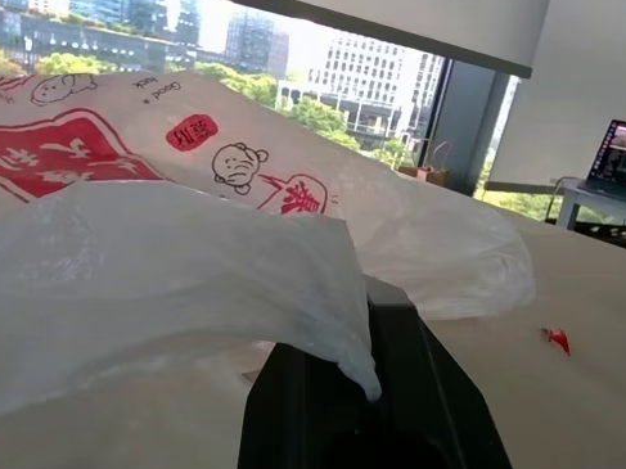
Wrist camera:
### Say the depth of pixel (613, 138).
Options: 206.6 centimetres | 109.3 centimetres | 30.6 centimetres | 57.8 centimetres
109.3 centimetres

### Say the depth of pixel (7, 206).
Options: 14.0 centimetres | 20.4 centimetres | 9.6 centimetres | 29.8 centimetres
20.4 centimetres

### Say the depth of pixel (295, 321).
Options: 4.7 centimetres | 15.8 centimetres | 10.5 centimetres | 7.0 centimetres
7.0 centimetres

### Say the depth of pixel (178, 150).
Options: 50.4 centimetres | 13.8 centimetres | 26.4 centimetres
26.4 centimetres

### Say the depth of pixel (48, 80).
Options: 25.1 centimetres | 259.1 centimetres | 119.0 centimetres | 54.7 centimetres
25.1 centimetres

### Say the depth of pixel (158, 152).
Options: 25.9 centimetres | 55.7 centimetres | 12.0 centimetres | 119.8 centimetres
25.9 centimetres

